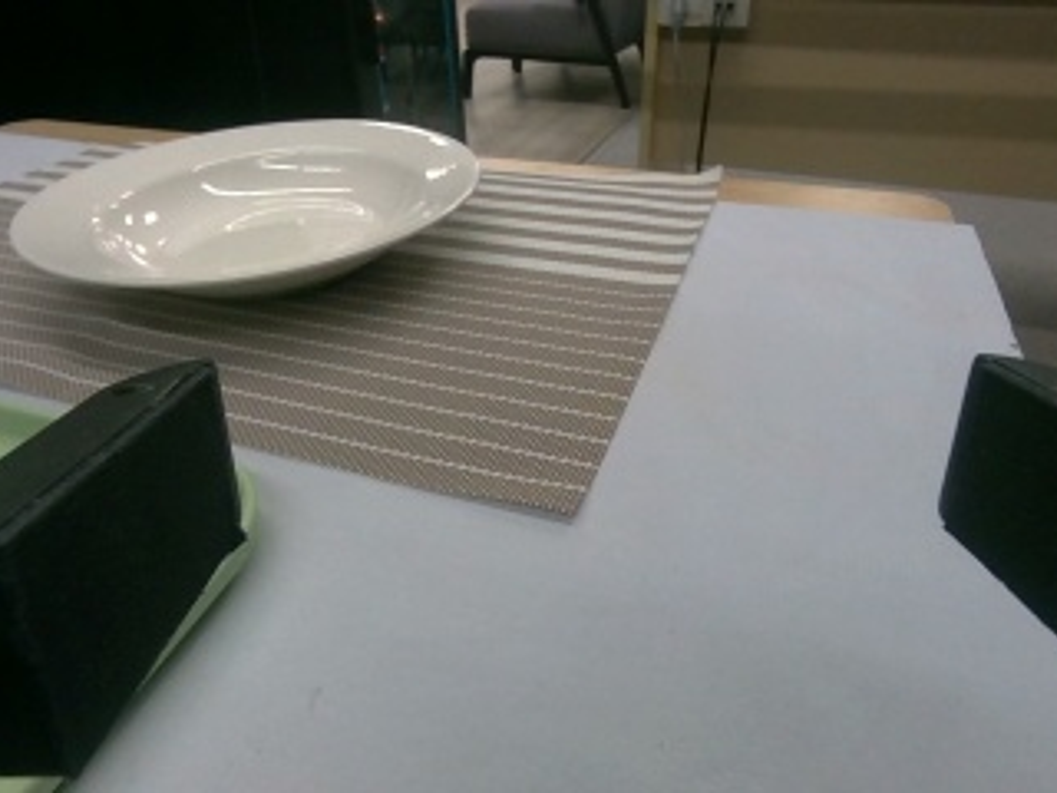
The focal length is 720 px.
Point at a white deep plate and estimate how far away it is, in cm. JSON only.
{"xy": [249, 209], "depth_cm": 39.2}
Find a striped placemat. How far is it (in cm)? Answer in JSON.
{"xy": [437, 371], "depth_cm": 27.3}
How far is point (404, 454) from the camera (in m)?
0.234
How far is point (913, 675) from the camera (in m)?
0.164
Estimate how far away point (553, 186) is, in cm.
43.4
